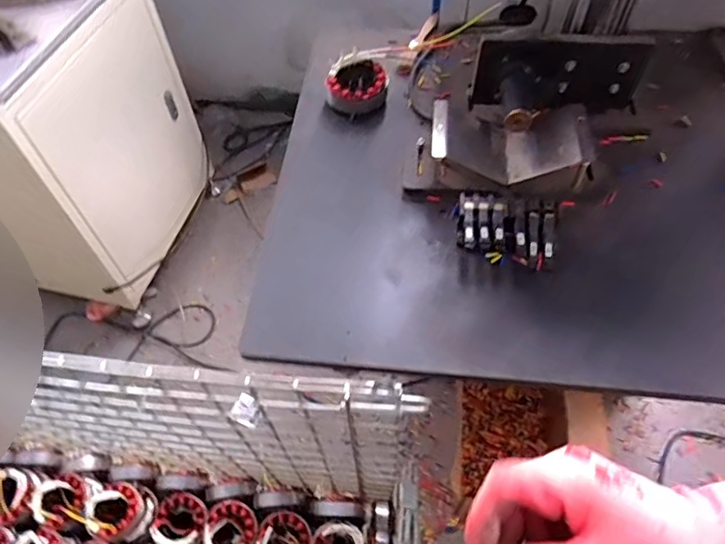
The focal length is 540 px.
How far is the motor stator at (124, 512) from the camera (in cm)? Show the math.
Endpoints: (84, 510), (154, 510)
Actual size ≈ 11.5 cm
Size in pixels = 154 − 84 = 70 px
Distance = focal length × actual size ÷ size in pixels = 540 × 11.5 ÷ 70 = 88.7 cm
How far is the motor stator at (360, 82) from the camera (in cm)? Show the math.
Endpoints: (355, 53), (355, 118)
Actual size ≈ 9.3 cm
Size in pixels = 118 − 53 = 65 px
Distance = focal length × actual size ÷ size in pixels = 540 × 9.3 ÷ 65 = 77.3 cm
